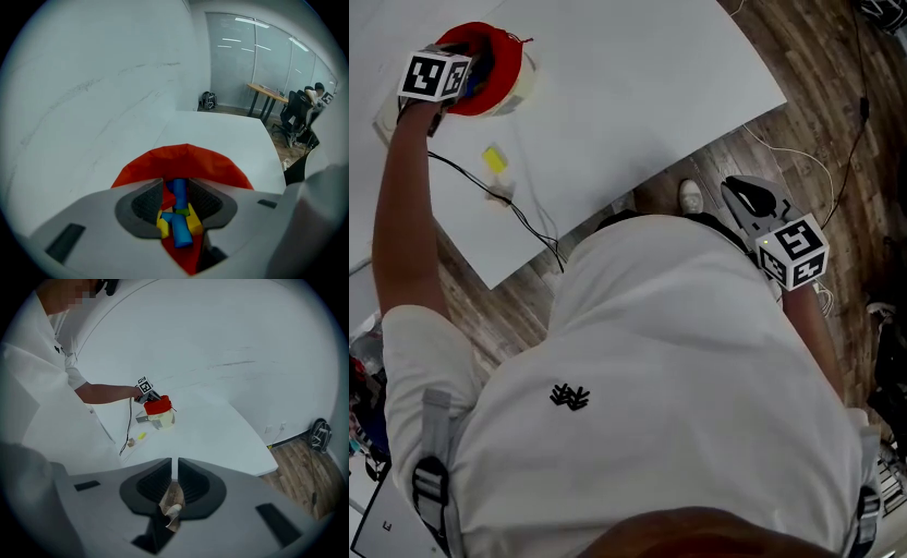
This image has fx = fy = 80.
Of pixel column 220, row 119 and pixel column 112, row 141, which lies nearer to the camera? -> pixel column 112, row 141
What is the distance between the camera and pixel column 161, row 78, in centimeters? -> 34cm
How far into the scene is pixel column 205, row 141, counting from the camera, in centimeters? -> 35cm
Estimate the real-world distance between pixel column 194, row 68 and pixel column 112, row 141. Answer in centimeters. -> 145cm
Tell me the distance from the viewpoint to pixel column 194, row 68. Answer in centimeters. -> 102cm
